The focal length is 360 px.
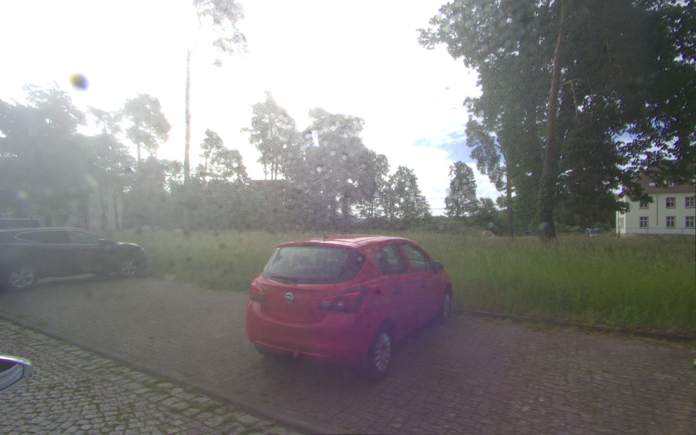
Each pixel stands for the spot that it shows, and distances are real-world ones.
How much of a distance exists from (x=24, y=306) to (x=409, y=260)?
310 inches

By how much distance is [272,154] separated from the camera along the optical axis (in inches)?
1928

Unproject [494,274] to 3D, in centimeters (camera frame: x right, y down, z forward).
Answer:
(301, 101, 733)

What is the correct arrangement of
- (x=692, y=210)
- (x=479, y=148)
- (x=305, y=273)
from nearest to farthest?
(x=305, y=273)
(x=479, y=148)
(x=692, y=210)

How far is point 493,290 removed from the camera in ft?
22.6

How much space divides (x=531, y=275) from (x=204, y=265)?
964cm

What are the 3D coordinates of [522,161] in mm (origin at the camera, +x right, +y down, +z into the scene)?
(12789, -4440, 26099)

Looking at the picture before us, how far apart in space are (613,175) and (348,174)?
42150 mm

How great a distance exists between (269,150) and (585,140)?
123 feet

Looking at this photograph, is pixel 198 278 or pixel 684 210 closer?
pixel 198 278

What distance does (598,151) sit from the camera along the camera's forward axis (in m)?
17.0

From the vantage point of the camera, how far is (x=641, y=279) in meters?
6.01

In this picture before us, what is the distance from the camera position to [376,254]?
3.99 meters

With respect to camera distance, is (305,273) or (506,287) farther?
(506,287)

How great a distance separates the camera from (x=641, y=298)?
5.70 meters

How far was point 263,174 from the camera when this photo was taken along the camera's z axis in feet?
184

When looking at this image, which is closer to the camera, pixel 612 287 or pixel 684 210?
pixel 612 287

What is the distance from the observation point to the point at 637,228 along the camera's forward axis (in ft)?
246

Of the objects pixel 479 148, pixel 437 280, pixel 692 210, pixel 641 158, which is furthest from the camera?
pixel 692 210

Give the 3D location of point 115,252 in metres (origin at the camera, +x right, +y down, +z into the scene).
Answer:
(-7.23, 0.84, 11.04)

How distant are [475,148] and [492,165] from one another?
9.81 feet

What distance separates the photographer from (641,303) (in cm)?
567

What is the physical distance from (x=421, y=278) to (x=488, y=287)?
277 cm
